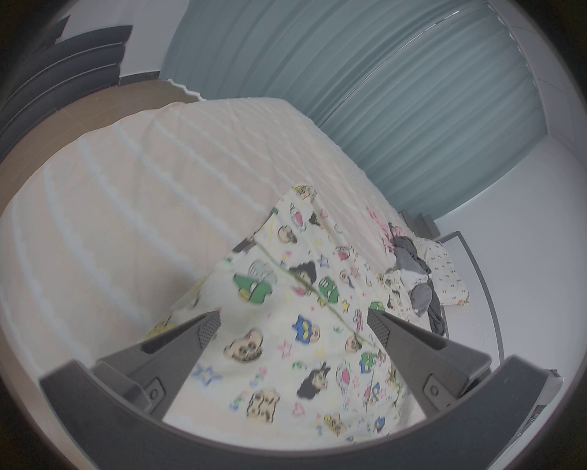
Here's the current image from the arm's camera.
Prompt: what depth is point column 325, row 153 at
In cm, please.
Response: 72.2 cm

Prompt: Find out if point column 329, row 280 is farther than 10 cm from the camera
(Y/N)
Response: Y

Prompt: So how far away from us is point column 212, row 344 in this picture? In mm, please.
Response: 136 mm

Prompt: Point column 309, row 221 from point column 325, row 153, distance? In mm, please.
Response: 549 mm

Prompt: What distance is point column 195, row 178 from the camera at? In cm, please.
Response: 22.7 cm

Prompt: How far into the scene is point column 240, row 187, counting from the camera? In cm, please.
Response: 27.8 cm

